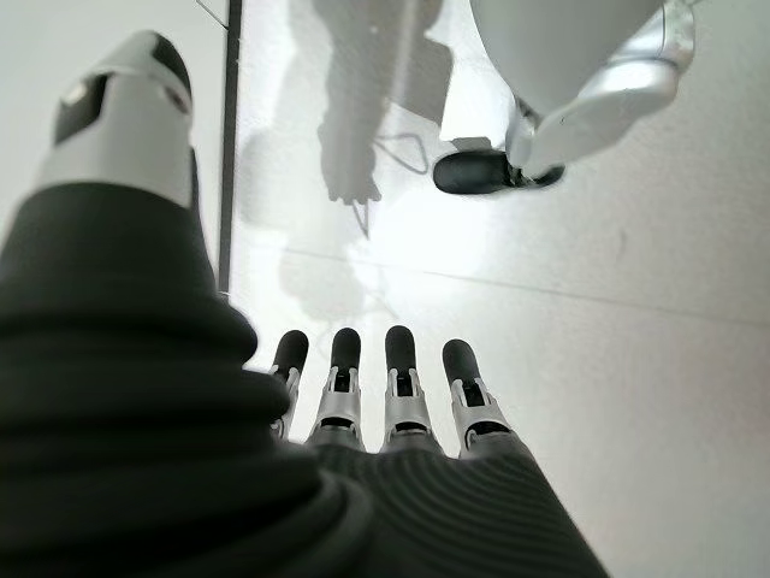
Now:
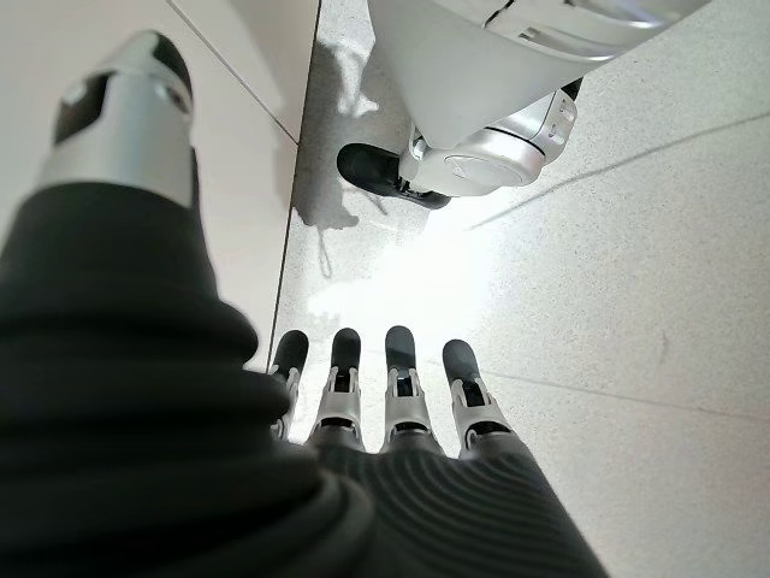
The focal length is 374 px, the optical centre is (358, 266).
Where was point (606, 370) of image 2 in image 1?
[561, 269]
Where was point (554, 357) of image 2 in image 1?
[507, 257]
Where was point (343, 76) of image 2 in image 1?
out of view
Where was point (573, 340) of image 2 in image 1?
[527, 239]
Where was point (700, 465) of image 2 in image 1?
[658, 364]
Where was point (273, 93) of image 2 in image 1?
out of view
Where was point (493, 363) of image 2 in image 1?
[446, 265]
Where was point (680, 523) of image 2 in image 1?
[636, 421]
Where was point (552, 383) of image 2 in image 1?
[505, 284]
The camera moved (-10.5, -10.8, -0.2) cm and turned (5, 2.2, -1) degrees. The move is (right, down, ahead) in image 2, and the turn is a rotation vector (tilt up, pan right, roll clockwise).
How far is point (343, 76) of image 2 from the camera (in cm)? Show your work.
Match in image 1: out of view, so can't triangulate
Depth ≈ 59.3 cm
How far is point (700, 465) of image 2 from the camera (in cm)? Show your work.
Match in image 1: (658, 364)
Lens distortion: too large to triangulate
Depth ≈ 66.8 cm
